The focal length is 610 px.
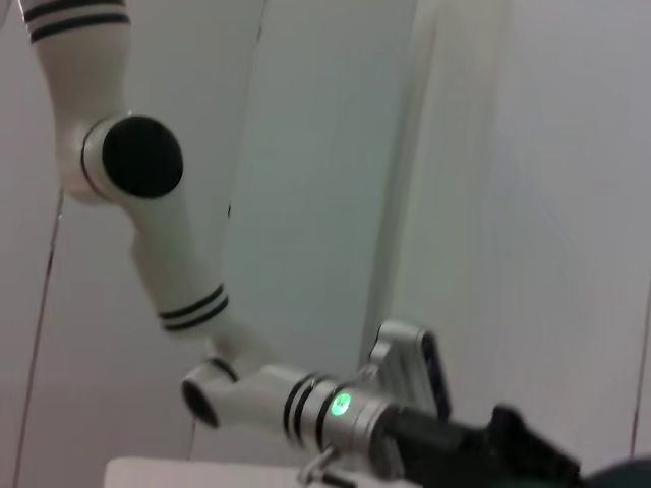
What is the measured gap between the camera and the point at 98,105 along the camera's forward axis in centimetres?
45.5

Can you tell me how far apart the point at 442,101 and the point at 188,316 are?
98.2 cm

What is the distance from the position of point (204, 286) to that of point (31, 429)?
3.593 ft

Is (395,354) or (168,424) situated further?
(168,424)

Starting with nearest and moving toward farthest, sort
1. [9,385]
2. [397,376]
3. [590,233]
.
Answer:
[397,376]
[590,233]
[9,385]

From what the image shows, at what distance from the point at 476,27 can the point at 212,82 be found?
2.094 ft

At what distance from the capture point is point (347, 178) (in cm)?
148.9

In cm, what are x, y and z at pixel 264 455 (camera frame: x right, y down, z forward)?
(-16.1, 49.9, 147.4)

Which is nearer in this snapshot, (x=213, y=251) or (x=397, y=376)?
(x=397, y=376)

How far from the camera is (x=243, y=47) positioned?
1497 millimetres

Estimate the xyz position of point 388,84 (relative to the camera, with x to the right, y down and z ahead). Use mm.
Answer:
(133, -389, 1482)

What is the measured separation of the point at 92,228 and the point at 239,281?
1.172 ft

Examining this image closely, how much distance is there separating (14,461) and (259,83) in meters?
1.018

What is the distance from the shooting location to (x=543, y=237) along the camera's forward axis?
0.928m

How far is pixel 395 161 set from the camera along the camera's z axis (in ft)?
4.901

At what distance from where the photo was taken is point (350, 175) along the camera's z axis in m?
1.489

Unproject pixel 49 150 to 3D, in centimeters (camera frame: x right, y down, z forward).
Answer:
(-65.1, -22.0, 143.0)

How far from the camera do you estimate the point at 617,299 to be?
2.555 ft

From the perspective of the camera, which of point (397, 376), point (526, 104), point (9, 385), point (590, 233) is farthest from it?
point (9, 385)

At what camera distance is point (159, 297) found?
1.579ft

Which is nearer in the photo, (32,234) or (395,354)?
(395,354)

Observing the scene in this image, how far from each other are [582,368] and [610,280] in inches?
4.83

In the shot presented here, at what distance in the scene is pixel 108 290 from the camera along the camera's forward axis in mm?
1422
